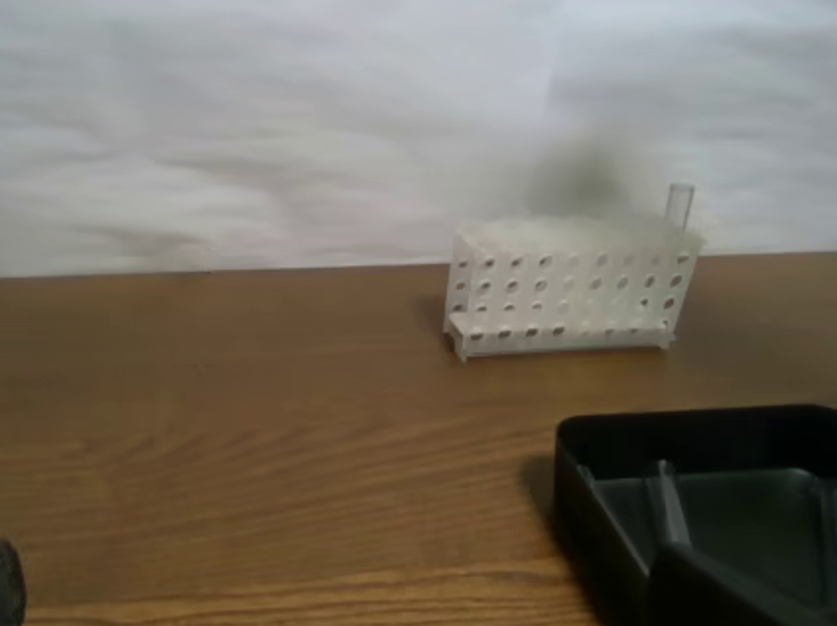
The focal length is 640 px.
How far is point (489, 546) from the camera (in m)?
0.330
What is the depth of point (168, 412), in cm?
42.6
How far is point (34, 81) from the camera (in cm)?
52.6
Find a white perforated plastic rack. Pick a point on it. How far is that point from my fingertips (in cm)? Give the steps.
Where the fingertips would meet: at (332, 581), depth ≈ 9.7 cm
White perforated plastic rack: at (564, 284), depth ≈ 47.5 cm
Ahead = object depth − fingertip depth = 47.5 − 9.7 = 37.8 cm
Right of the fingertips ≈ 17.3 cm
Down from the fingertips ≈ -8.2 cm
Distance = √(ahead² + right² + down²) = √(37.8² + 17.3² + (-8.2)²) = 42.4 cm
